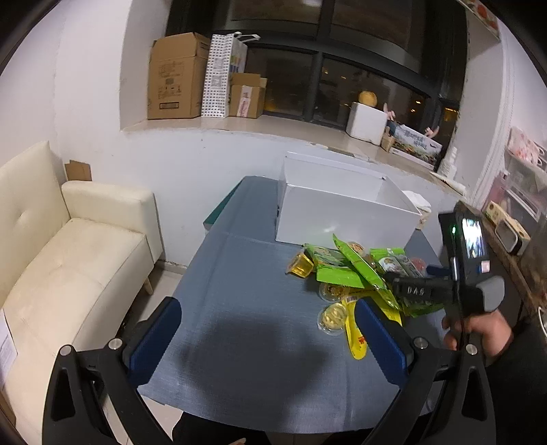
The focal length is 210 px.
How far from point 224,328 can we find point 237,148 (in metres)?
0.535

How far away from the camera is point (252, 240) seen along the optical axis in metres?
0.392

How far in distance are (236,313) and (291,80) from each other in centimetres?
112.3

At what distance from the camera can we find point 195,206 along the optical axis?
2.489 feet

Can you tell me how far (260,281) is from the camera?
0.320m

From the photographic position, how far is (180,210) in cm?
77.8

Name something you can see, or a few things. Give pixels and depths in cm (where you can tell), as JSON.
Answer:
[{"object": "cream sofa", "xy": [62, 257]}, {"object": "yellow pouch", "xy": [356, 337], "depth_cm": 24.6}, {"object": "round golden sealed cup", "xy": [332, 317], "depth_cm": 27.2}, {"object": "blue-grey cloth-covered table", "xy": [246, 308], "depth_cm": 27.9}]

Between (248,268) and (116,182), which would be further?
(116,182)

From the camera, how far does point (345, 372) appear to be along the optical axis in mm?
217

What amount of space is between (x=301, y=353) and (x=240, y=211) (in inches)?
12.60

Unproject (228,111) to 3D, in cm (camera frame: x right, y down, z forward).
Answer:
(-18.1, -55.8, 80.3)

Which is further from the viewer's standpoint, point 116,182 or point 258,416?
point 116,182

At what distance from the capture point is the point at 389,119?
2.539ft

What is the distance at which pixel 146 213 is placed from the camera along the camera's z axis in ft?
2.330

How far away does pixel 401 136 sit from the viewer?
75.2 centimetres

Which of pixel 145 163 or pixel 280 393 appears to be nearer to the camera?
pixel 280 393

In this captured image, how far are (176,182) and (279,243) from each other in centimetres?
51.7

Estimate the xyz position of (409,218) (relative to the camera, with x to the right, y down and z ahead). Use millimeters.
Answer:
(274, -35, 345)
